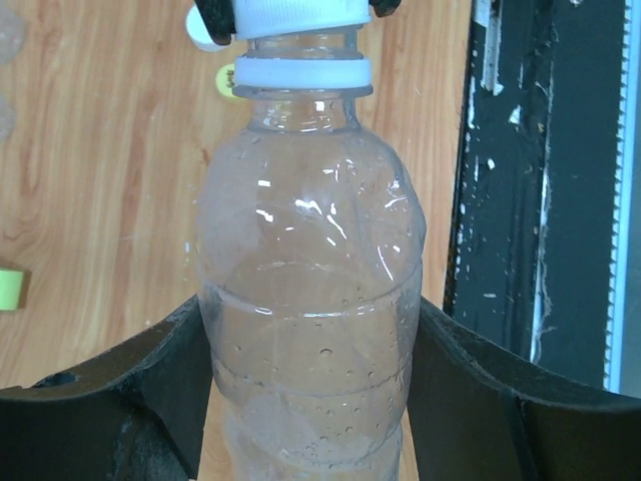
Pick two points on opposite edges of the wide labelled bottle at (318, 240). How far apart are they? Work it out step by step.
Physical size ≈ 5.3 cm
Endpoints: (196, 240), (423, 240)
Apparent size = 423 − 196 = 227 px
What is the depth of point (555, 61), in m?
0.34
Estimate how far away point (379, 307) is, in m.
0.10
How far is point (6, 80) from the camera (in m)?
0.38
